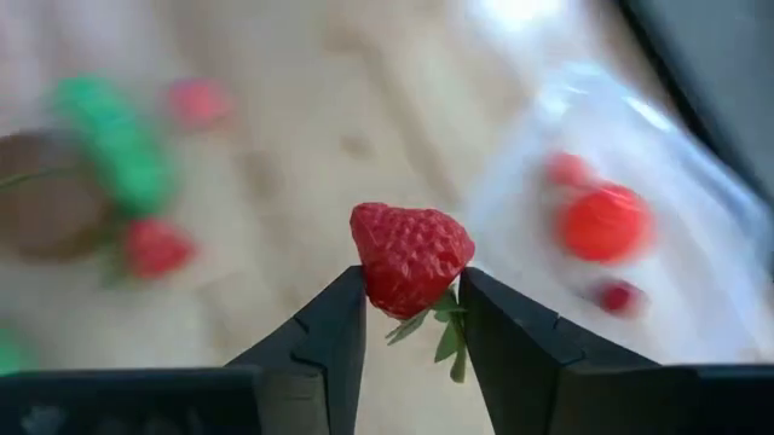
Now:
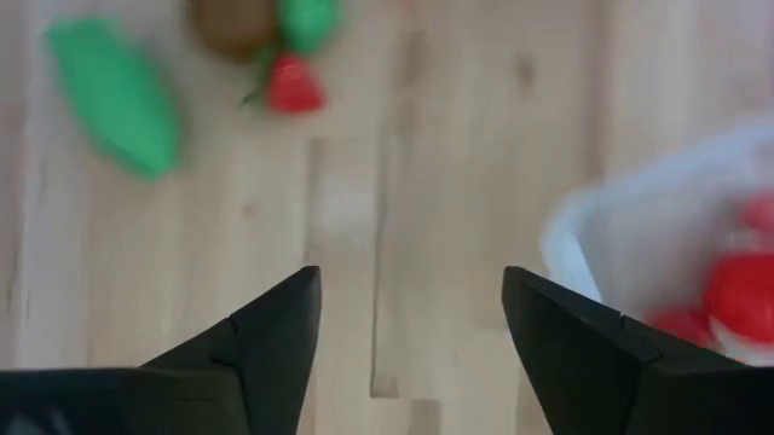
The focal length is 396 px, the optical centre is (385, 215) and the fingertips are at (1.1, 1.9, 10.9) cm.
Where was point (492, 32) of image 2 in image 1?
[314, 125]
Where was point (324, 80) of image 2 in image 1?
[188, 229]
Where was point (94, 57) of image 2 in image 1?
out of view
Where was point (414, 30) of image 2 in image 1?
[248, 152]
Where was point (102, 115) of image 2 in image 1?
out of view
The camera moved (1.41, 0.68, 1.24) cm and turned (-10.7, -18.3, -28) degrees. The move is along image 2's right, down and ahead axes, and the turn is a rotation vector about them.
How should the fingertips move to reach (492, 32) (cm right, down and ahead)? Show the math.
Match in image 1: (314, 125)
Lens distortion: small, but the shift is too small to rely on once the turn is undone
Estimated depth ≈ 23.0 cm
Right of the camera ≈ 6.3 cm
Down from the camera ≈ -10.8 cm
Offset = (right, down, depth) - fingertips = (6.3, -10.8, 23.0) - (1.1, 1.9, 10.9) = (5.2, -12.7, 12.1) cm
Between the fingers? no
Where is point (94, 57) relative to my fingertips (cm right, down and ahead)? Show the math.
Match in image 1: out of view, so can't triangulate
Estimated depth ≈ 20.0 cm
Right of the camera ≈ -14.9 cm
Down from the camera ≈ -8.1 cm
Offset = (right, down, depth) - fingertips = (-14.9, -8.1, 20.0) - (1.1, 1.9, 10.9) = (-16.0, -10.0, 9.1) cm
Between the fingers? no
